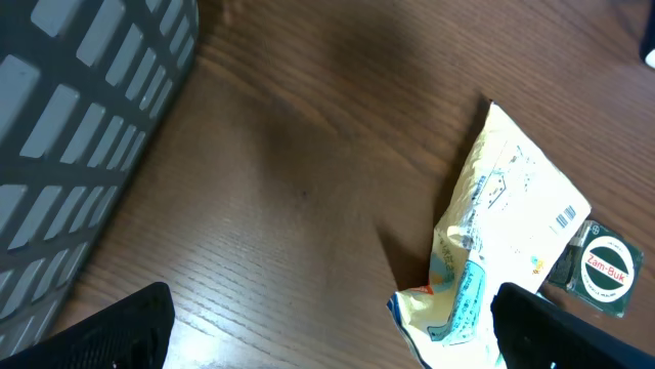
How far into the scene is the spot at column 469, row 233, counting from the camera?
9.3 inches
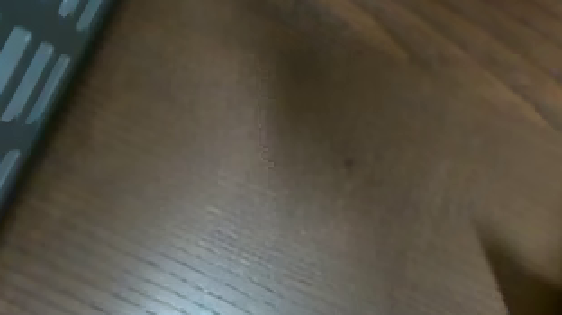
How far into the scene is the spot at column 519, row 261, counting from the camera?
10.3 inches
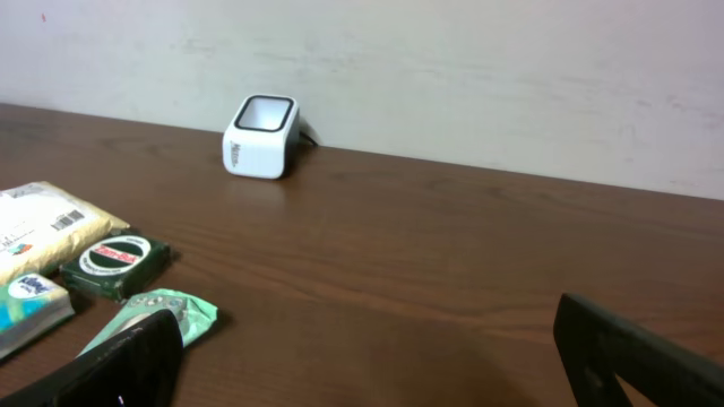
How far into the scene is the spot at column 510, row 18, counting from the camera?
19.2 inches
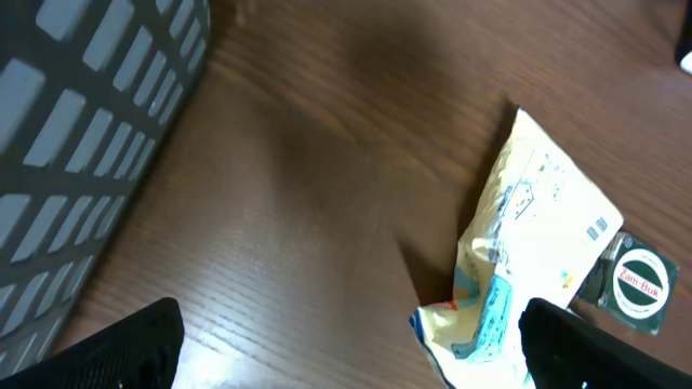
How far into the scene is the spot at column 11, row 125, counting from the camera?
3.8 inches
